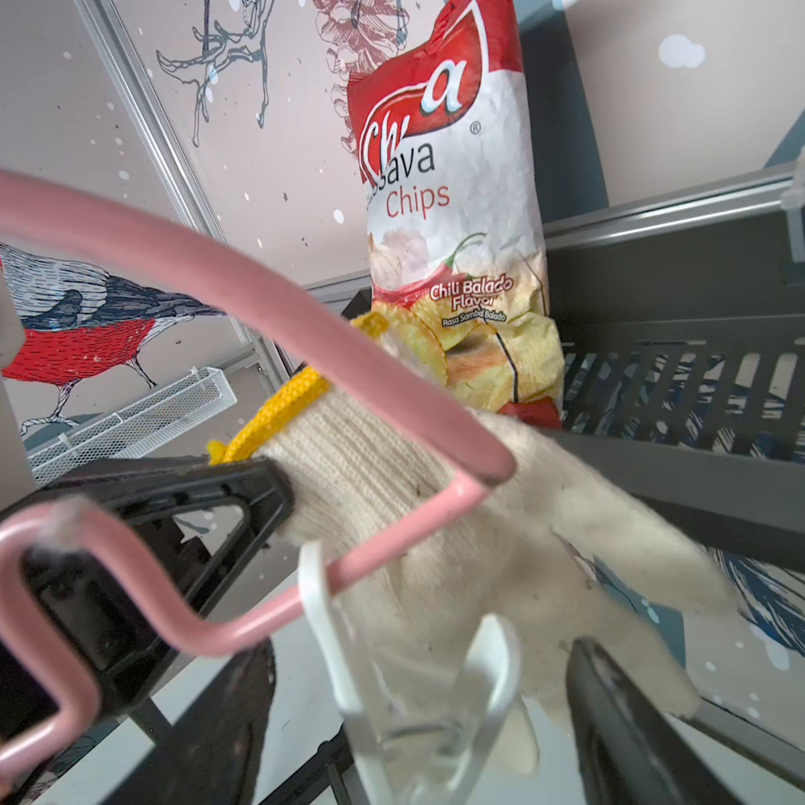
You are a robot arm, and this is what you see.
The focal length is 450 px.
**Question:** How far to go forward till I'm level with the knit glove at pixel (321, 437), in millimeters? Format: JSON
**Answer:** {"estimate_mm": 54}

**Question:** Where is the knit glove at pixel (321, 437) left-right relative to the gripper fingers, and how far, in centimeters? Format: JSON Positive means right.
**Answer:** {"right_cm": -2.9}

